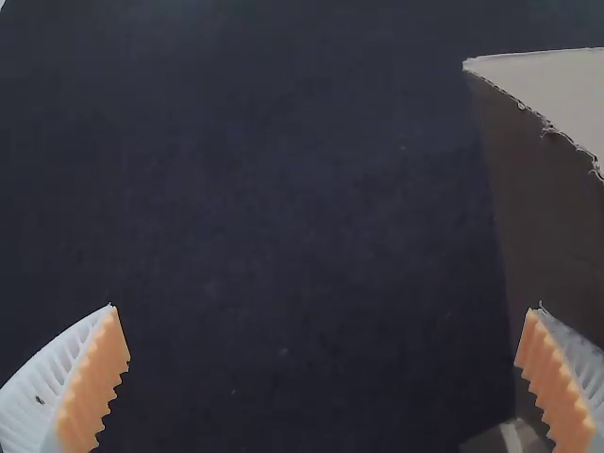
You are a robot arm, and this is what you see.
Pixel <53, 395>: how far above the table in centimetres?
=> About 17.9 cm
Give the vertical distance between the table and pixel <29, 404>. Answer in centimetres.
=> About 18.2 cm
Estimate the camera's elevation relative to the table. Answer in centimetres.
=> About 27.4 cm
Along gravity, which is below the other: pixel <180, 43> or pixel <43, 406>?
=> Pixel <180, 43>
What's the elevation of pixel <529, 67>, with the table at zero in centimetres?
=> About 16.6 cm
